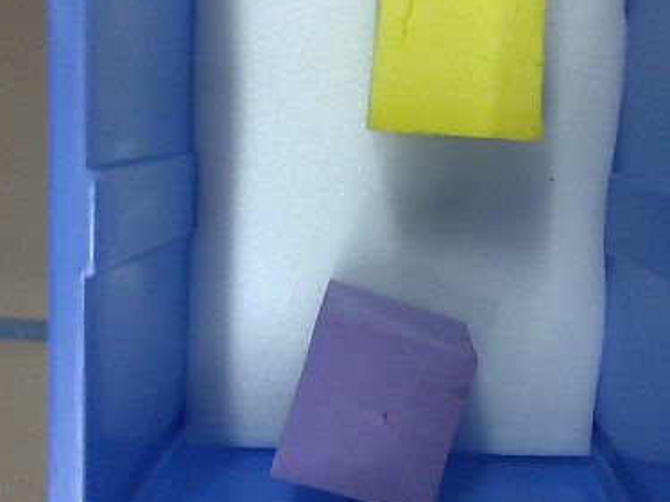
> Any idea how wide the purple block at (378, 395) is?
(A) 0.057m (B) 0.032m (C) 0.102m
(A)
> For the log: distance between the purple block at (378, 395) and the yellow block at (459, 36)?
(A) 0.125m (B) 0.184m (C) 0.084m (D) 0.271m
(A)
